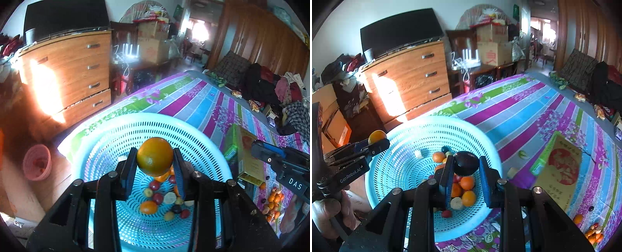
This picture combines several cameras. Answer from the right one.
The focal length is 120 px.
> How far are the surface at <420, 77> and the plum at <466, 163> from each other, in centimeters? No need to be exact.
104 cm
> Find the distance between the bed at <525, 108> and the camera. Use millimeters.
549 mm
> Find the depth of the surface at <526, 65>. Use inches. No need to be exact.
91 in
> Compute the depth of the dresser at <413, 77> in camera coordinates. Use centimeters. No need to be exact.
89 cm
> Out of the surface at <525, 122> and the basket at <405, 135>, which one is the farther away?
The surface at <525, 122>
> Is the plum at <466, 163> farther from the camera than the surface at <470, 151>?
No
